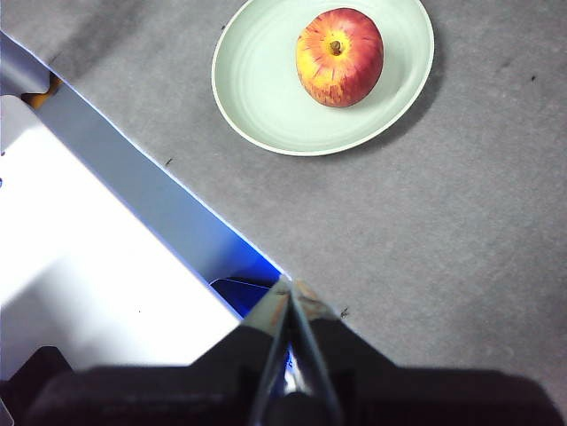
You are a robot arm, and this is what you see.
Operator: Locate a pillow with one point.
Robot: I don't see the pillow anywhere in the frame.
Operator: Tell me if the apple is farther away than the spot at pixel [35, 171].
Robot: no
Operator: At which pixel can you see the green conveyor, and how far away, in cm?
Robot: I can't find the green conveyor in this picture.
